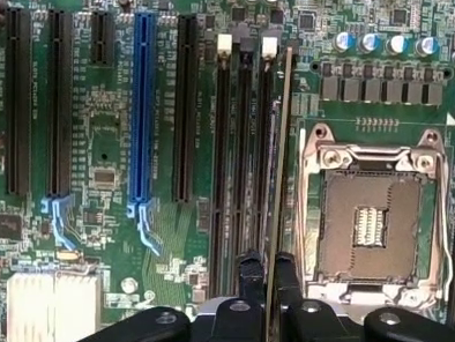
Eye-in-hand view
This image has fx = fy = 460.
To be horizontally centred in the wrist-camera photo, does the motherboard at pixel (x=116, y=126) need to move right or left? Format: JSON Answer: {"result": "right"}
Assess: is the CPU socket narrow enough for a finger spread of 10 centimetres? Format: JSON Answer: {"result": true}
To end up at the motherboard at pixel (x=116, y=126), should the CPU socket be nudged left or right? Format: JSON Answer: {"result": "left"}
